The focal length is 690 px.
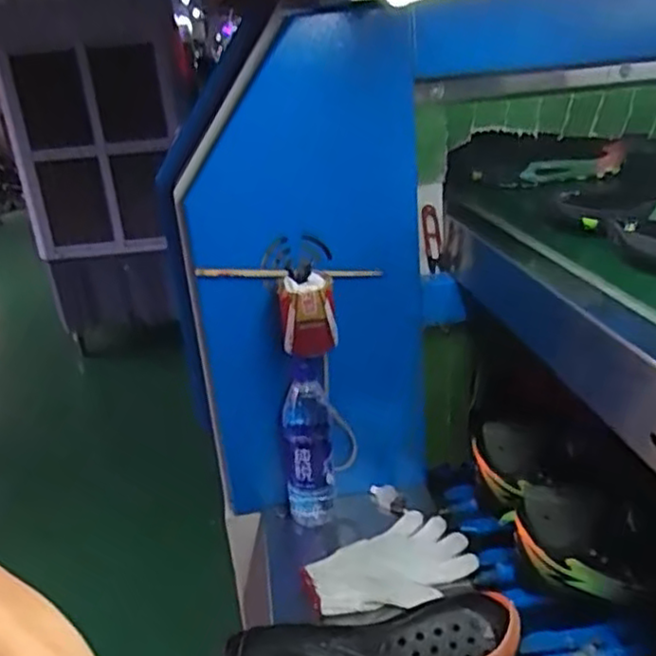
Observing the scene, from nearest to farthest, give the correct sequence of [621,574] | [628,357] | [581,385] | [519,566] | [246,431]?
[628,357], [581,385], [621,574], [519,566], [246,431]

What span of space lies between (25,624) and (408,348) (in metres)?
0.68

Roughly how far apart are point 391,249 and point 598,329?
1.320ft

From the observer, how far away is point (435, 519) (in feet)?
2.89

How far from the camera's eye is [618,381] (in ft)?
1.66

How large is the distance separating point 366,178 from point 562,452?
0.42m

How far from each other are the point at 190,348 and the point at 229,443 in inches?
5.79

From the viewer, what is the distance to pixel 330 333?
2.659 feet

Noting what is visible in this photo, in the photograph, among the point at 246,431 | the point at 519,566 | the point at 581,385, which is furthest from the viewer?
the point at 246,431

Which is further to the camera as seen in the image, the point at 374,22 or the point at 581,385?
the point at 374,22

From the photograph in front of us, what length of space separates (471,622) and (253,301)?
43.1 centimetres

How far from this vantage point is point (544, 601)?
0.81 metres

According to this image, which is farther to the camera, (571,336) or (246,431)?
(246,431)

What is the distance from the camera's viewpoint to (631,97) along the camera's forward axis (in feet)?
2.85

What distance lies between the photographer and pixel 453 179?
1031mm

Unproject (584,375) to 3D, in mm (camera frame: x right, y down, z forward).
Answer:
(212, 40, 571)

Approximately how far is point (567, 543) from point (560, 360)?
279 mm

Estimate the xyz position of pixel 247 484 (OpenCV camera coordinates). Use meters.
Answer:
(-0.112, 0.219, 0.963)

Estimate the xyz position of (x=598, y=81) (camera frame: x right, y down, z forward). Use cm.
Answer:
(33.0, -30.1, 84.1)

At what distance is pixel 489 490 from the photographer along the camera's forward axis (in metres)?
0.94

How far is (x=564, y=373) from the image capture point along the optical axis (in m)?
0.60

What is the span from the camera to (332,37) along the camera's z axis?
0.77 meters

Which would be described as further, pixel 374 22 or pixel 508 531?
pixel 508 531
